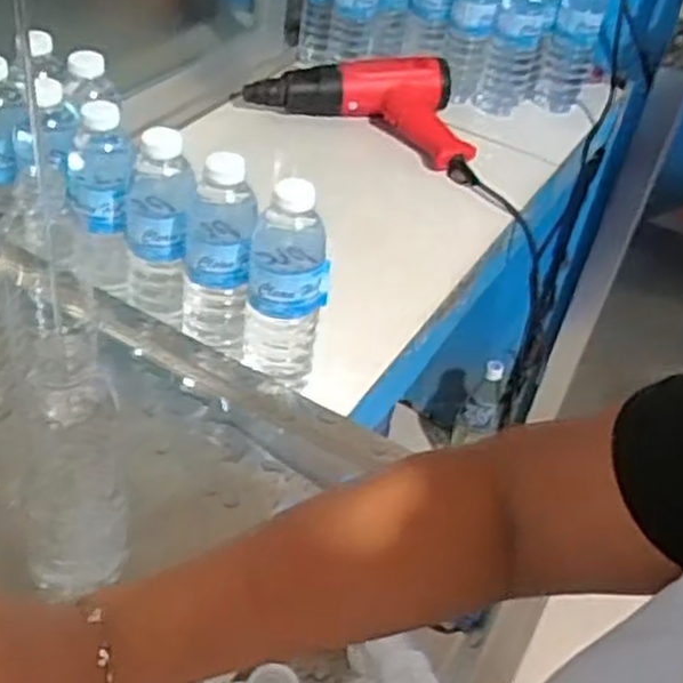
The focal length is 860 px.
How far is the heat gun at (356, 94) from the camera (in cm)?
112.8
